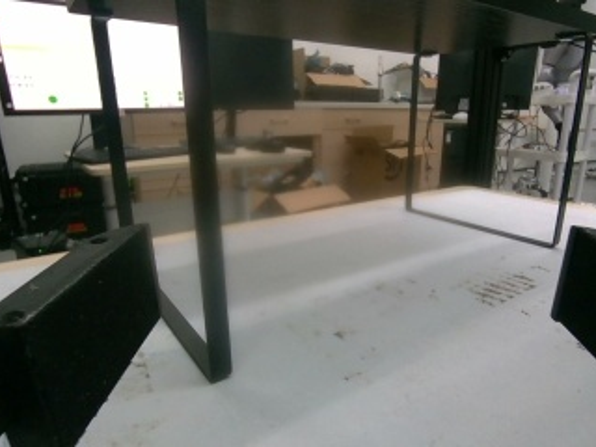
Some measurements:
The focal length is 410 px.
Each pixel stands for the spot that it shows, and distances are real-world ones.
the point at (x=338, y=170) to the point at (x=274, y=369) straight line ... 0.411 m.
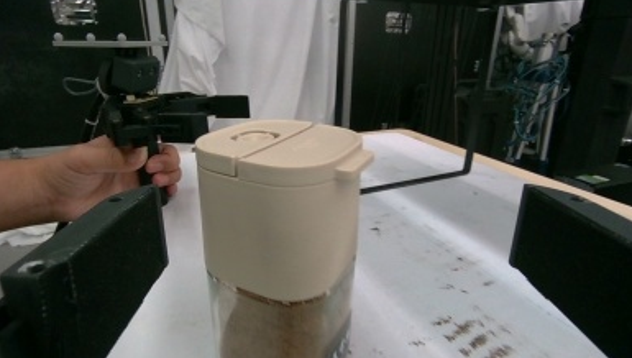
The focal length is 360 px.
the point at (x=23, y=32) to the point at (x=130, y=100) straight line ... 1.563 m.
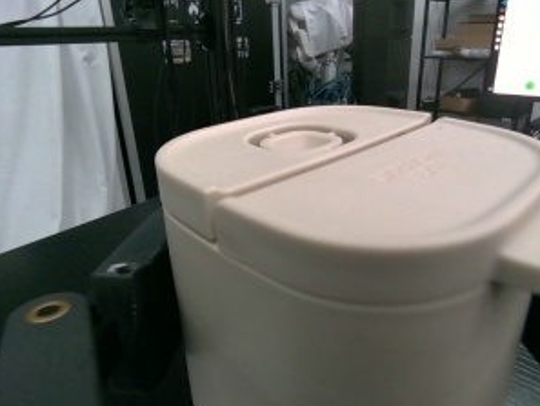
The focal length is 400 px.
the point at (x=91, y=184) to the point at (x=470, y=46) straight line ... 2.446 m.
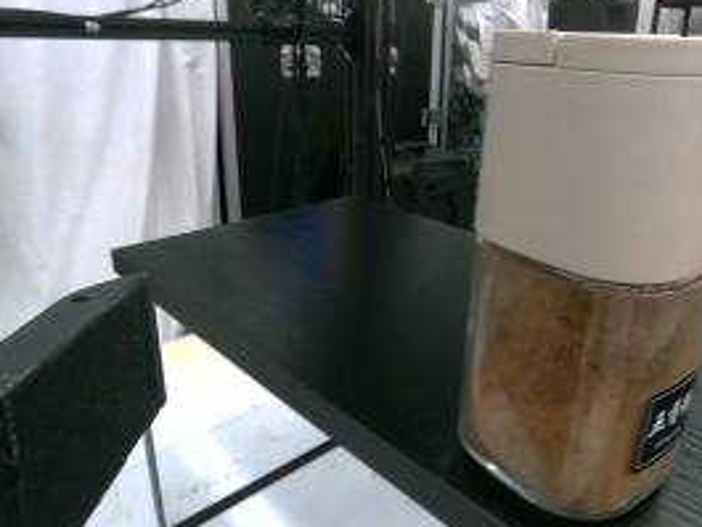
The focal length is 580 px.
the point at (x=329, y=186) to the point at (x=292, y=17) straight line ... 1.025 m.
